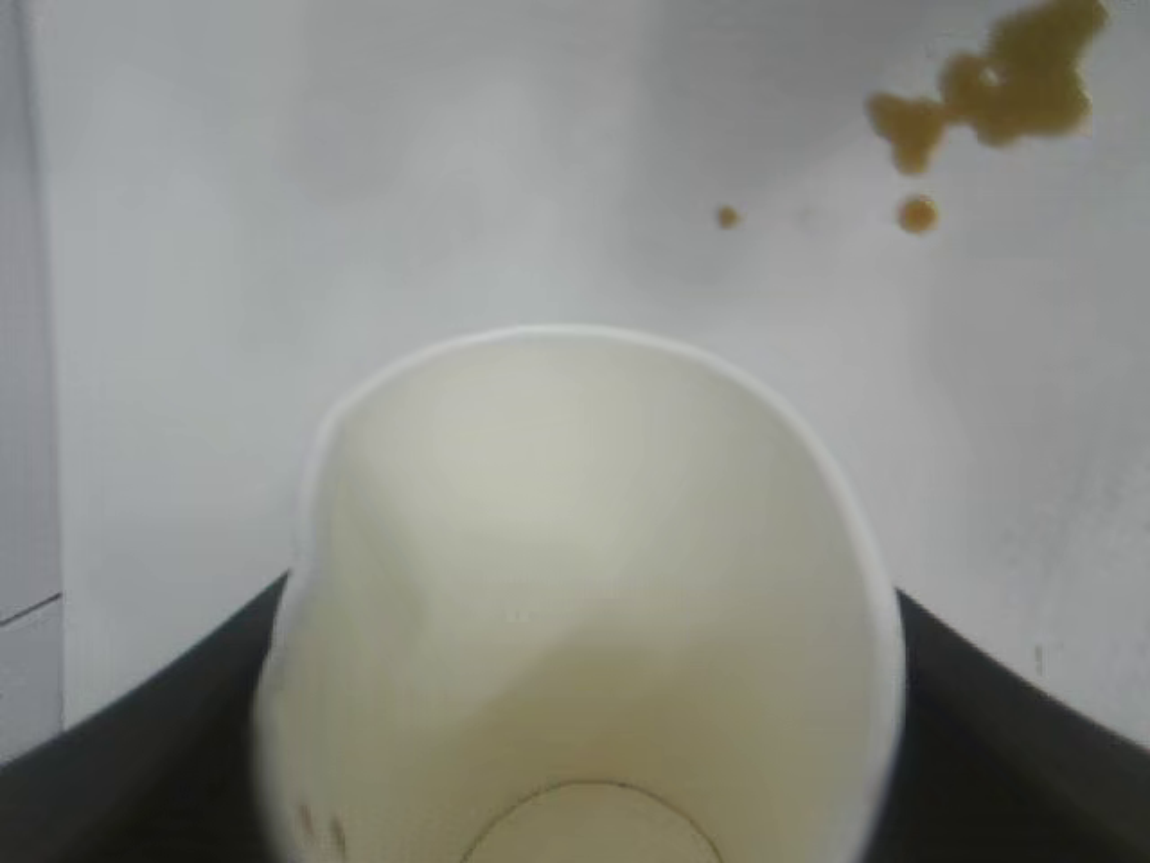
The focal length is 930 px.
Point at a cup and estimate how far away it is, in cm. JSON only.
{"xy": [588, 619], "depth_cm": 16.0}
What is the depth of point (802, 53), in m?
0.211
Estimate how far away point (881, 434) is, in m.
0.227
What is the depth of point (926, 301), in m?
0.215
